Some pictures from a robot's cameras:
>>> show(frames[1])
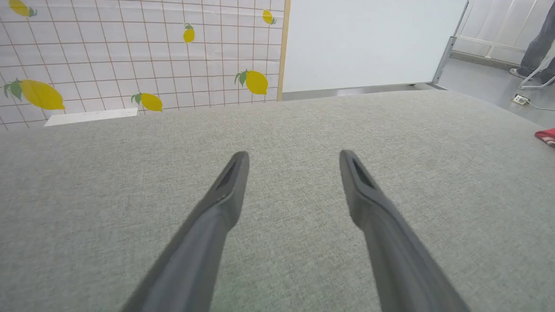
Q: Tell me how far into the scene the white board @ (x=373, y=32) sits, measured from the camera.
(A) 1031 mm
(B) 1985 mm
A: (A)
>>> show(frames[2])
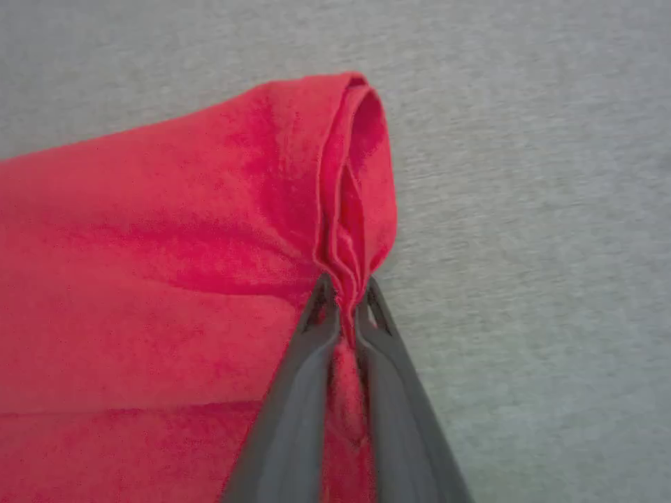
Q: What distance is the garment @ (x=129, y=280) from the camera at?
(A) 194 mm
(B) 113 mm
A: (B)
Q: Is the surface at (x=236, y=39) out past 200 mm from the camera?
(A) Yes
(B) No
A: (B)
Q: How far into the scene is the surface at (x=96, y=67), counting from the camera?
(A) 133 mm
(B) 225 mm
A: (A)
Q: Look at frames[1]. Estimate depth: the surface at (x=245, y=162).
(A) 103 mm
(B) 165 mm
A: (A)
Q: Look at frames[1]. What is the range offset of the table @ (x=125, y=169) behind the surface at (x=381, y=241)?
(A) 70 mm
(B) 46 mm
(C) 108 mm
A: (C)
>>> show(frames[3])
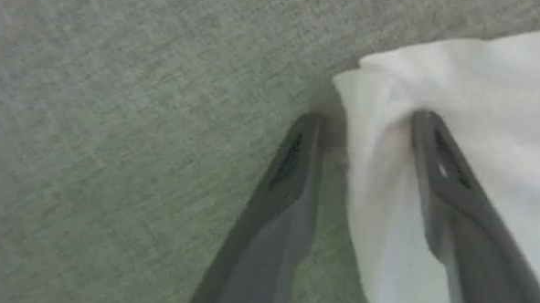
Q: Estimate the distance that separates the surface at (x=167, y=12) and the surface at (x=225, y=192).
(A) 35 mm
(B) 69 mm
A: (A)
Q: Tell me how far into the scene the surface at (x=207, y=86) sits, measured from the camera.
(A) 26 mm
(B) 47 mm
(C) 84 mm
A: (C)
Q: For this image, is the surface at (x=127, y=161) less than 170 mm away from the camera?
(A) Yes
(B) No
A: (A)
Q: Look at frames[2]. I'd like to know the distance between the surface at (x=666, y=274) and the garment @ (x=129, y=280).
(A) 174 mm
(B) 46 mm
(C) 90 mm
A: (A)
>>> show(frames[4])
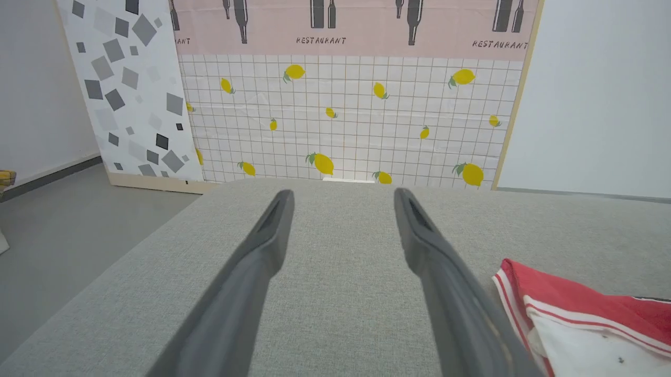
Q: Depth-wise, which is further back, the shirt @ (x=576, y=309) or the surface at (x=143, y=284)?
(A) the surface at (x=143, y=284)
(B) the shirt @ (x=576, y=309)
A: (A)
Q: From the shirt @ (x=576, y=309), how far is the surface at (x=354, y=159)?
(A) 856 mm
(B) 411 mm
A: (A)
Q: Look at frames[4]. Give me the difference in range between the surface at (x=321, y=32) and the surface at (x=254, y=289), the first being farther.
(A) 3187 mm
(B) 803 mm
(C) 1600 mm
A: (B)
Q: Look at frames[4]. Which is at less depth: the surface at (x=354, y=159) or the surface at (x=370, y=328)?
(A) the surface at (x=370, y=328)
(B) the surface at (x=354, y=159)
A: (A)
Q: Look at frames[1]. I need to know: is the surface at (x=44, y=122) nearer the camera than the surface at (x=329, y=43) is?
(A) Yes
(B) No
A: (A)
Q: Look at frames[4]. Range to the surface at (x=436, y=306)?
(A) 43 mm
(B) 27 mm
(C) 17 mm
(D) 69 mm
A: (D)
